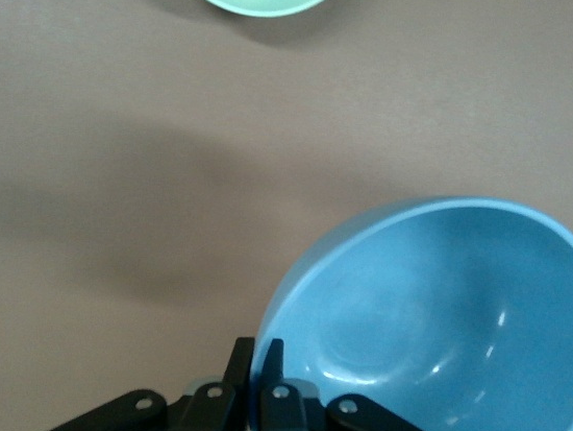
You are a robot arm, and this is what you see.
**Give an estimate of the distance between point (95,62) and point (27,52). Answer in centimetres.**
4.1

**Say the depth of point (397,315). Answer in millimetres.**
194

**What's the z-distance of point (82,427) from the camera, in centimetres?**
9.9

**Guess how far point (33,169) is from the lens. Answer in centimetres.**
28.4

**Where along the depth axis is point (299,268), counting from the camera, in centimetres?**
14.0

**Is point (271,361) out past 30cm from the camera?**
no

